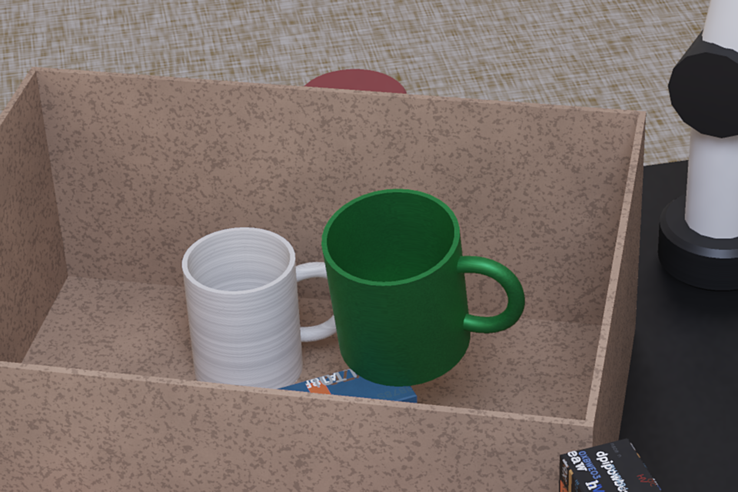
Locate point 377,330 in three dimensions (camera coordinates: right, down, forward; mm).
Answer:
(5, 48, 1137)

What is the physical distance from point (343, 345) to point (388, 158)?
165 millimetres

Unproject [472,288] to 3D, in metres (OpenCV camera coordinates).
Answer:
(0.069, 0.029, 1.337)

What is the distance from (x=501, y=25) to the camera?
352.7cm

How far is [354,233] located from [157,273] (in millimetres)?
252

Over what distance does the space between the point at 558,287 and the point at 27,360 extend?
1.165ft

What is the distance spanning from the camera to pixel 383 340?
1.142 m

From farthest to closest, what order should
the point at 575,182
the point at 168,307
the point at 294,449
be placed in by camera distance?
the point at 168,307 > the point at 575,182 > the point at 294,449

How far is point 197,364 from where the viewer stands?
1287mm

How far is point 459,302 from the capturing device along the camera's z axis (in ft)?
3.774

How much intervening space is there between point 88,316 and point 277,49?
2163 mm

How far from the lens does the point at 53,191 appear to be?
135.7cm

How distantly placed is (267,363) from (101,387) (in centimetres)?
23.3

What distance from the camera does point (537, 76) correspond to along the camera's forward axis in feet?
11.097

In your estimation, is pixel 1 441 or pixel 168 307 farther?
pixel 168 307

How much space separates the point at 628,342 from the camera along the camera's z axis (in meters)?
1.263

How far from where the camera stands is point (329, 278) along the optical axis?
1.141 metres

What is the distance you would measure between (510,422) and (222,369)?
311 millimetres

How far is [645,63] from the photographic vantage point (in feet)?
11.167

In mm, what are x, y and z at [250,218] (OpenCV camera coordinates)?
(-79, -18, 1340)

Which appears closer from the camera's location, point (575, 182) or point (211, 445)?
point (211, 445)

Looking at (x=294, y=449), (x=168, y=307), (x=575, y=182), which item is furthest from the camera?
(x=168, y=307)
